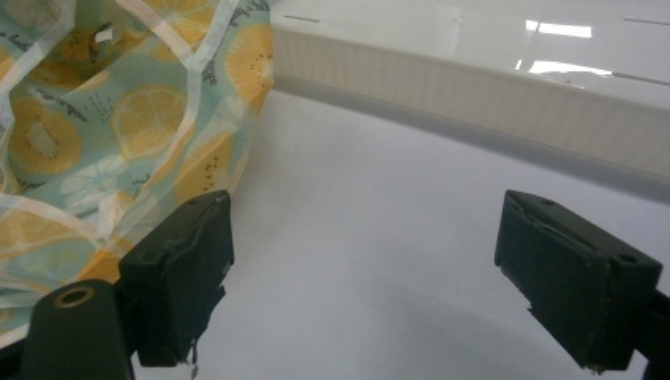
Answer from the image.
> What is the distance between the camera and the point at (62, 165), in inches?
7.2in
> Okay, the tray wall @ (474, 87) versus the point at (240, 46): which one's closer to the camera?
The point at (240, 46)
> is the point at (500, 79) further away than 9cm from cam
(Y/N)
Y
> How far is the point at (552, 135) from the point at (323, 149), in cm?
11.8cm
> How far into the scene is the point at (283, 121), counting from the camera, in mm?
216mm
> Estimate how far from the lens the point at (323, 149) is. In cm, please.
19.9cm
